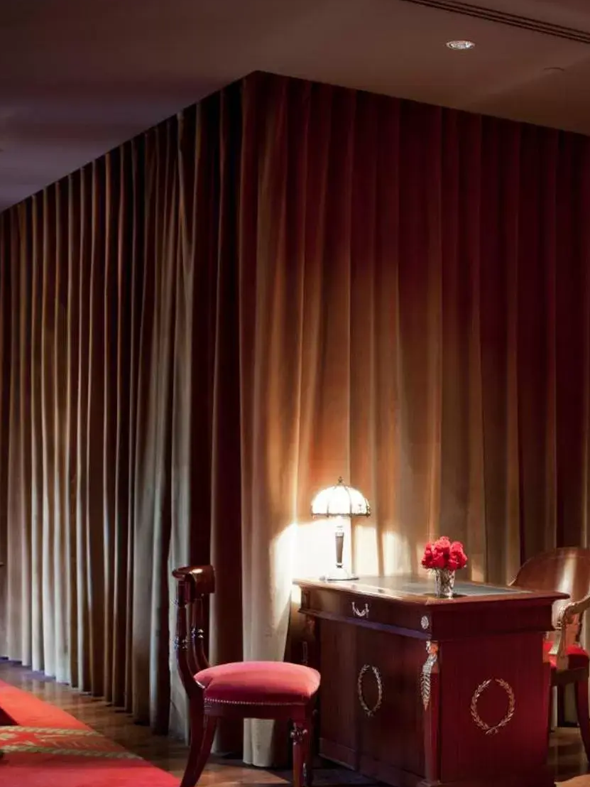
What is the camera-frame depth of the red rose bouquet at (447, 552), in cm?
565.6
